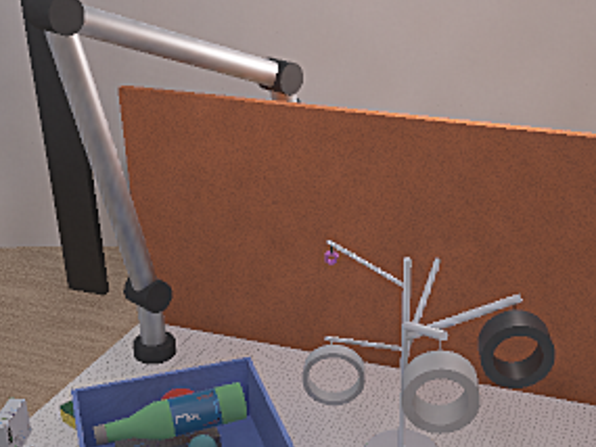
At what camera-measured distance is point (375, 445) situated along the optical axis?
145.4 cm

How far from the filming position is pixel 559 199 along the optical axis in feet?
4.84

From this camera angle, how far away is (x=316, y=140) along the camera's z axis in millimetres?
1616

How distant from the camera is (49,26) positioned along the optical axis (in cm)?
140.6

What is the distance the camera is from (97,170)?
1.56m

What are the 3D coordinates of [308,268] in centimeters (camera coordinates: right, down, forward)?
(2.1, 8.9, 172.8)

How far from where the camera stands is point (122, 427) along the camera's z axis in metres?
1.35

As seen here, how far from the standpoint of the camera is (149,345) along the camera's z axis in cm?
174.0

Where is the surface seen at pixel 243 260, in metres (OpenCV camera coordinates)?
(-0.108, 0.075, 1.781)

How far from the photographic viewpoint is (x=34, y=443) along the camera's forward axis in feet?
4.98

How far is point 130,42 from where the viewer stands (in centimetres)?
151.2
